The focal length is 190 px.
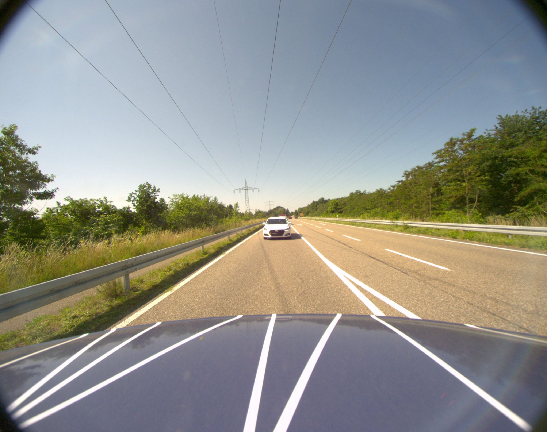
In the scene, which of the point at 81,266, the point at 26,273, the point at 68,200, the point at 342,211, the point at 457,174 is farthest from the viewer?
the point at 342,211

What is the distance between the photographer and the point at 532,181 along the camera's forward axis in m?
16.5

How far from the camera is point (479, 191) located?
2079 cm

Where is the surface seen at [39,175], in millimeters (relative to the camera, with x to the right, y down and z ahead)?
(-13596, -2481, 11128)

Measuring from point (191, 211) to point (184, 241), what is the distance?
25.0 feet

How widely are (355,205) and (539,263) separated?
144ft

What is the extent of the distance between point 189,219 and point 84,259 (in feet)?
39.4

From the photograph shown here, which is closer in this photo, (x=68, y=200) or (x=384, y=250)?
(x=384, y=250)

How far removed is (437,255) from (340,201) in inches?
2140

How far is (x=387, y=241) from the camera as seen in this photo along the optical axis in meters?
10.8

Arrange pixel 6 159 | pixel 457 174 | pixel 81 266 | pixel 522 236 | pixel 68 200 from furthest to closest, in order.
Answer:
1. pixel 457 174
2. pixel 68 200
3. pixel 6 159
4. pixel 522 236
5. pixel 81 266

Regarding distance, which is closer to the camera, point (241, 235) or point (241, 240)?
point (241, 240)

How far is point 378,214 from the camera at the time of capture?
28536 millimetres

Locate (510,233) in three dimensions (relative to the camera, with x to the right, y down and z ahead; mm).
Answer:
(9396, 626, 7660)

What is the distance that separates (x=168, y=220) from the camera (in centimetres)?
1817

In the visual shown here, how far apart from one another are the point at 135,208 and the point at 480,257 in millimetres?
21406

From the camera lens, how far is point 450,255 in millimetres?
6916

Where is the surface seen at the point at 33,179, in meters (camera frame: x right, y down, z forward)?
(-13.43, -2.16, 10.71)

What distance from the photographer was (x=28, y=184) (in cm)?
1075

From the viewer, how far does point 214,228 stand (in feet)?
69.3

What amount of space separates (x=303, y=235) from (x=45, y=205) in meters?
17.2

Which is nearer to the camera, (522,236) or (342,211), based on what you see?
(522,236)

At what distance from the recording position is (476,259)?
626 cm
